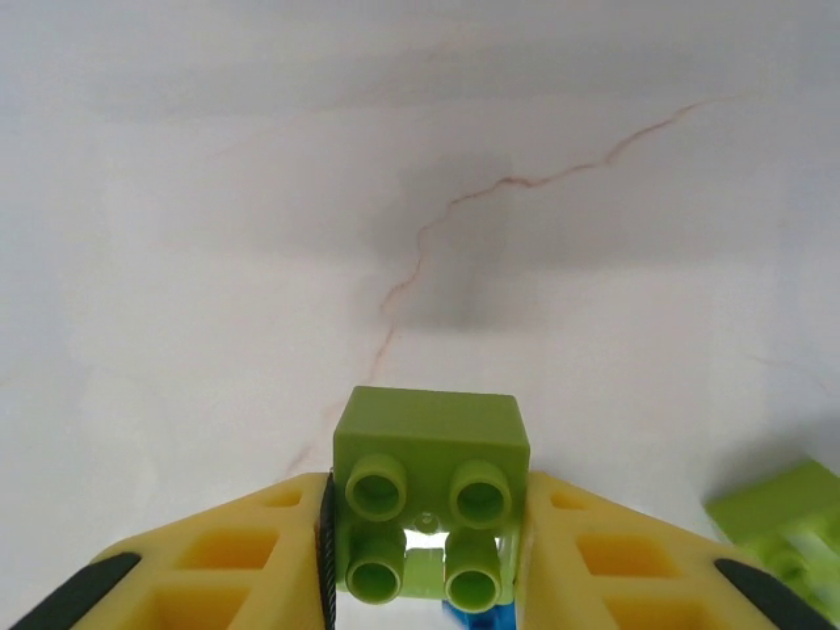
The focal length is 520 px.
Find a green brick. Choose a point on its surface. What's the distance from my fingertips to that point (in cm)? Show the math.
Where the fingertips would meet: at (424, 499), depth ≈ 9.4 cm
Green brick: at (429, 465), depth ≈ 8.3 cm
Forward = object depth - fingertip depth = 8.3 - 9.4 = -1.1 cm
Right of the fingertips ≈ 0.1 cm
Down from the fingertips ≈ -1.0 cm
Straight-line distance = √(forward² + right² + down²) = √((-1.1)² + 0.1² + (-1.0)²) = 1.5 cm
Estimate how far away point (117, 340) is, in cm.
14.6
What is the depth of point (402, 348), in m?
0.141
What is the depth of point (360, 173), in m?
0.131
